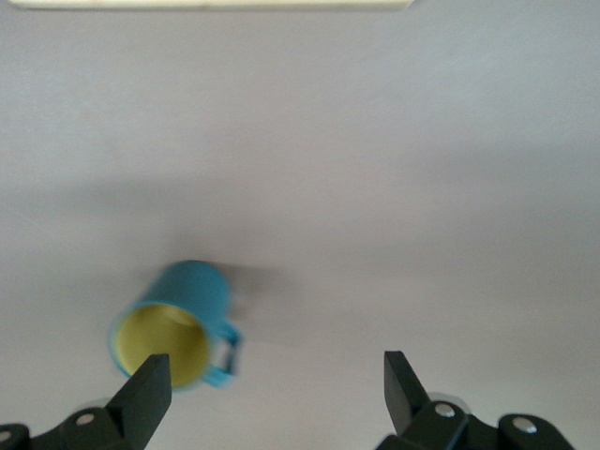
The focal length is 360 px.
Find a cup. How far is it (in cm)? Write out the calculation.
Pixel: (178, 319)
Opposite edges: (173, 264), (176, 387)
Apparent span = √((176 - 173)² + (387 - 264)²) = 123 px
Physical span ≈ 10.9 cm
Depth = focal length · physical span / apparent span = 360 · 10.9 / 123 = 31.9 cm
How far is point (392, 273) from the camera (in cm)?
36.6
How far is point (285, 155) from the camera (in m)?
0.33
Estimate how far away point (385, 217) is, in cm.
35.1
